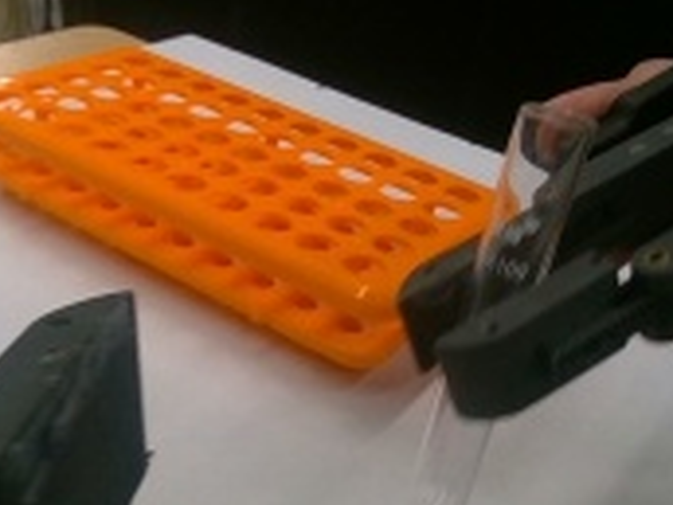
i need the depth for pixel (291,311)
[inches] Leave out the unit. 13.6
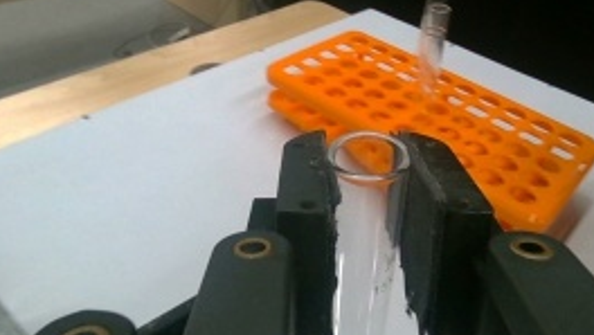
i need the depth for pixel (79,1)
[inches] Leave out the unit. 85.6
